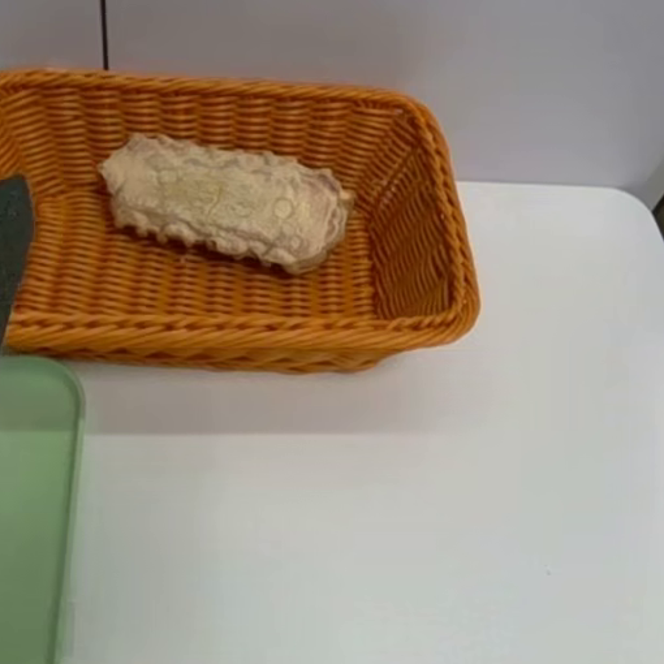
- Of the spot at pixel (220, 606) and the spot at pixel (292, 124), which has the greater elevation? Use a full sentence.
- The one that's higher is the spot at pixel (292, 124).
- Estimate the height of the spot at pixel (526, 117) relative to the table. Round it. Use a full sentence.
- Measured up from the table, the spot at pixel (526, 117) is at 7 cm.
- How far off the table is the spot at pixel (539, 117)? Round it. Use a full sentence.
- Relative to the table, the height of the spot at pixel (539, 117) is 7 cm.
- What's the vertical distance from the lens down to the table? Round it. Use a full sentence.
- The camera is 44 cm above the table.
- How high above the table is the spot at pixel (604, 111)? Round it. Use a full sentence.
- The spot at pixel (604, 111) is 7 cm above the table.
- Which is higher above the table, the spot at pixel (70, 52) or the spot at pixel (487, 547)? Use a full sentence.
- Of the spot at pixel (70, 52) and the spot at pixel (487, 547), the spot at pixel (70, 52) is higher.
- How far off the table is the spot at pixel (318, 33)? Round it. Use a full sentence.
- Relative to the table, the height of the spot at pixel (318, 33) is 13 cm.
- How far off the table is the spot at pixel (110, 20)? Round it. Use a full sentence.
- The spot at pixel (110, 20) is 13 cm above the table.
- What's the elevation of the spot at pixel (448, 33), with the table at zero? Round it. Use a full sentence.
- Relative to the table, the height of the spot at pixel (448, 33) is 13 cm.
